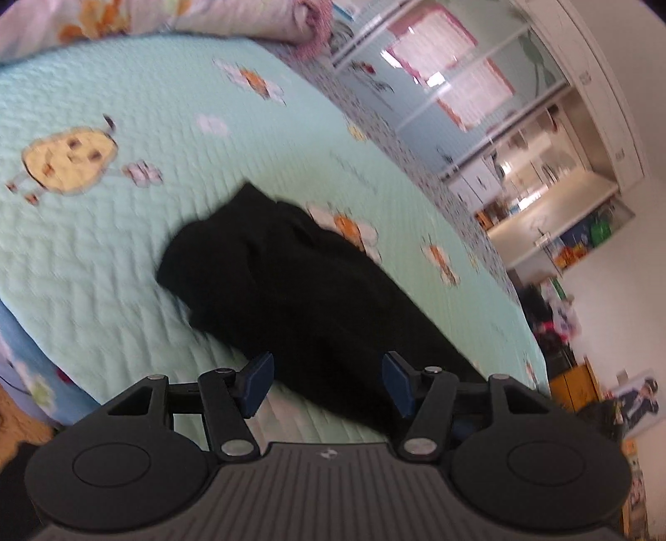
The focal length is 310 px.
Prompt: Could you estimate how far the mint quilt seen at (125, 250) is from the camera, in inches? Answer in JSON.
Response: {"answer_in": 7.0}

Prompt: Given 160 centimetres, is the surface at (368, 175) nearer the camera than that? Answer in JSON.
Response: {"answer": true}

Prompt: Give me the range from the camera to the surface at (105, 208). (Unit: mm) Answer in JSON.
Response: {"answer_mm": 179}

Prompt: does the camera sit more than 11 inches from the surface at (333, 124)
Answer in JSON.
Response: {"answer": true}

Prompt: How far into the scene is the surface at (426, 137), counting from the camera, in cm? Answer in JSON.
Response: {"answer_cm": 220.2}

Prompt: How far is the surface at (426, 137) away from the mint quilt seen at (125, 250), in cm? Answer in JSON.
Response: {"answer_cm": 249.7}

